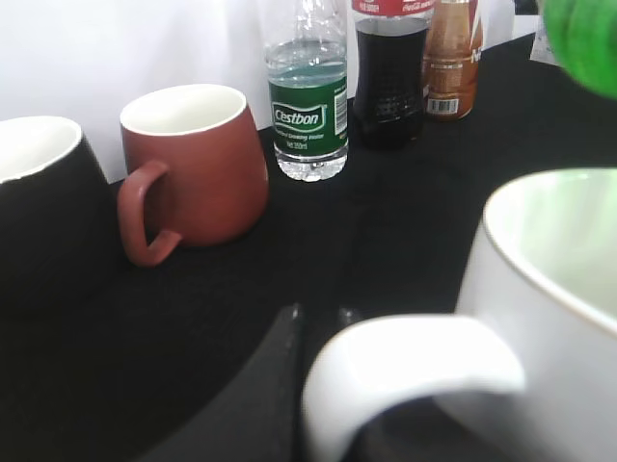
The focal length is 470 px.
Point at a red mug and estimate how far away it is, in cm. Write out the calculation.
Location: (193, 163)
Opposite edges: (121, 186), (262, 151)
Apparent size = √((262 − 121)² + (186 − 151)²) = 145 px
Physical size ≈ 9.2 cm
Distance = focal length × physical size ÷ apparent size = 470 × 9.2 ÷ 145 = 29.8 cm
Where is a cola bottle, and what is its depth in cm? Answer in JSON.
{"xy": [390, 73], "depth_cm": 38.2}
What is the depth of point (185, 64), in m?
0.405
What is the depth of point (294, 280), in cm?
27.8
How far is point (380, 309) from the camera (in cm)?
25.7
